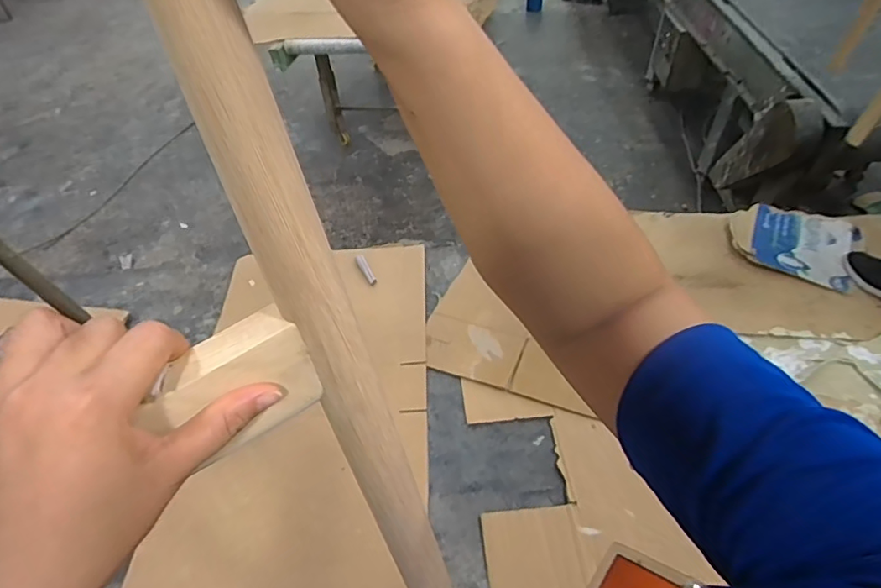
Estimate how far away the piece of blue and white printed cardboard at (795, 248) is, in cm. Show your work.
Opposite edges: (729, 218), (846, 257)
Real span ≈ 31.7 cm
Span in pixels = √((846 − 729)² + (257 − 218)²) = 123 px
Focal length ≈ 510 px
Depth = focal length × real span ÷ span in pixels = 510 × 31.7 ÷ 123 = 131.4 cm
